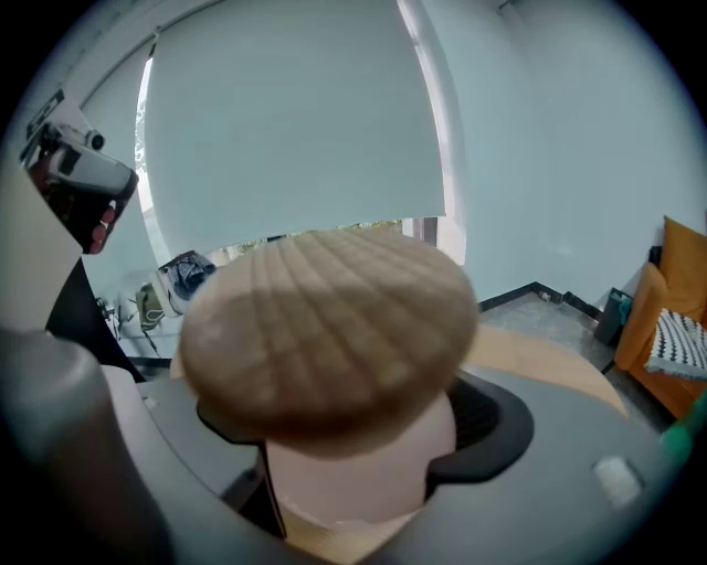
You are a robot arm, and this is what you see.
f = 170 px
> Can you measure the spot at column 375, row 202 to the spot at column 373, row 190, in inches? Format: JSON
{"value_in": 2.2}
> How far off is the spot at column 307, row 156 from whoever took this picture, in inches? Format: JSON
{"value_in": 25.0}
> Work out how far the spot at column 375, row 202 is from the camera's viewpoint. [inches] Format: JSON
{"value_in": 29.2}
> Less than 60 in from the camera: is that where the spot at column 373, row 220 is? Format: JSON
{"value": true}
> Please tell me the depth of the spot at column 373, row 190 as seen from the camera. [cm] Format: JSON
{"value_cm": 71.9}
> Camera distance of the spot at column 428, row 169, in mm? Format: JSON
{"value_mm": 703}
